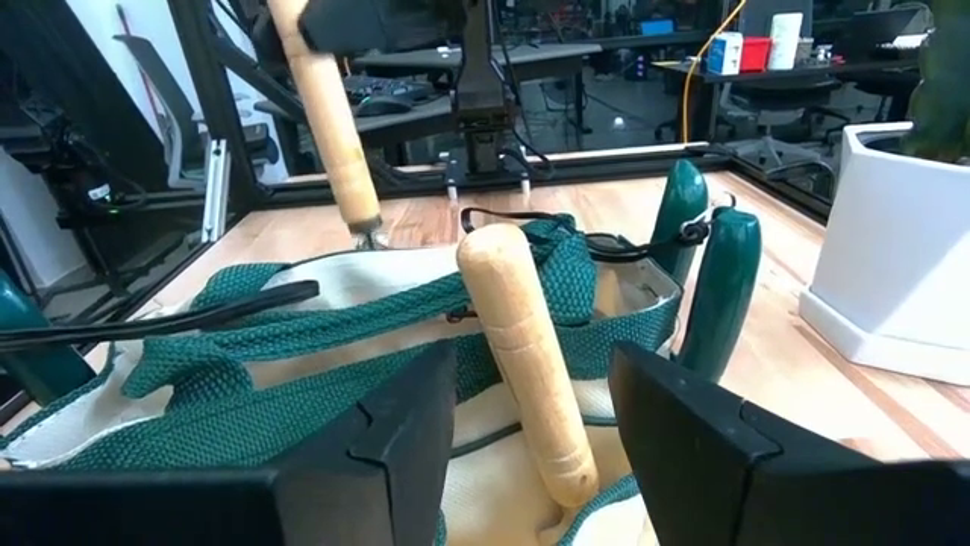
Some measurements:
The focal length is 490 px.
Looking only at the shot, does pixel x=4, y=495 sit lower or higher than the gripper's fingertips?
In the shot, pixel x=4, y=495 appears lower than the gripper's fingertips.
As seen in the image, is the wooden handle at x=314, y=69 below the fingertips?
No.
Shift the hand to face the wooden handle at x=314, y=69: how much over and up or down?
Depth aside, aligning with the wooden handle at x=314, y=69 needs a move of 7.6cm to the left and 6.3cm up.
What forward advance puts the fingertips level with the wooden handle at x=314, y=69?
The fingertips would come level with the wooden handle at x=314, y=69 after a forward move of 9.6cm.
